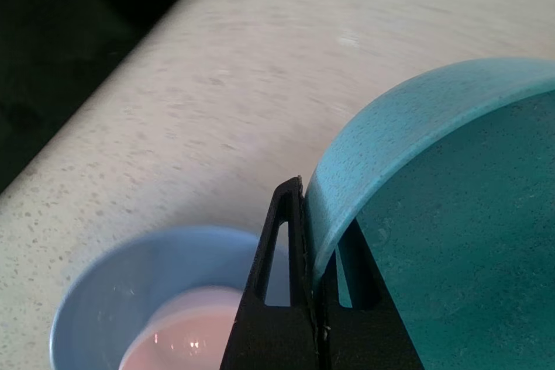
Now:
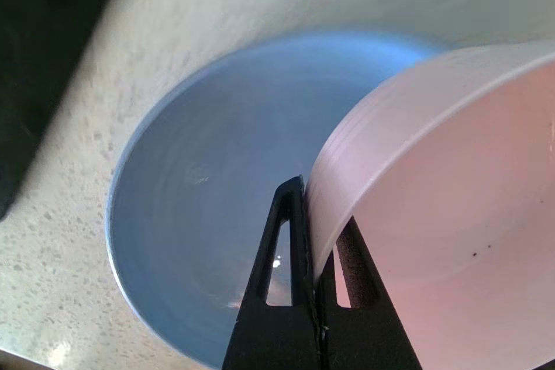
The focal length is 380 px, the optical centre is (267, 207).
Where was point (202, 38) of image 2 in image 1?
[117, 166]
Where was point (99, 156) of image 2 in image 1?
[27, 228]
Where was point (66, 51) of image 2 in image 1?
[19, 159]
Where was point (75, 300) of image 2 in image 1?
out of view
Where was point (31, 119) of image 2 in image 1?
out of view
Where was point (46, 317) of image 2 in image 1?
out of view
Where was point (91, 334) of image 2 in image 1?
out of view
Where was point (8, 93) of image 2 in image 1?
out of view
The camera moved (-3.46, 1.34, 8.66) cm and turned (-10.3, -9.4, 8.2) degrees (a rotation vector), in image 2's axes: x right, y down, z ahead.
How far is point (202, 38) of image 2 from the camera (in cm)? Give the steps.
In image 1: (117, 166)
Lens distortion: small
Corrected for the turn = (117, 166) rotated by (10.3, 9.4, -8.2) degrees = (173, 116)
Disparity in y = 116 - 38 = 78 px
Pixels from centre = 116 - 207 = -91 px
Depth = (focal length * move down - pixels from centre * move ahead) / disparity = (380 * 1.34 - (-91) * 8.66) / 78 = (509.2 - (-788.06)) / 78 = 1297.26 / 78 = 16.6 cm
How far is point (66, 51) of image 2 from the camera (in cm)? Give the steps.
In image 1: (19, 159)
Lens distortion: small
Corrected for the turn = (19, 159) rotated by (10.3, 9.4, -8.2) degrees = (86, 125)
Disparity in y = 125 - 51 = 74 px
Pixels from centre = 125 - 207 = -82 px
Depth = (focal length * move down - pixels from centre * move ahead) / disparity = (380 * 1.34 - (-82) * 8.66) / 74 = (509.2 - (-710.12)) / 74 = 1219.32 / 74 = 16.5 cm
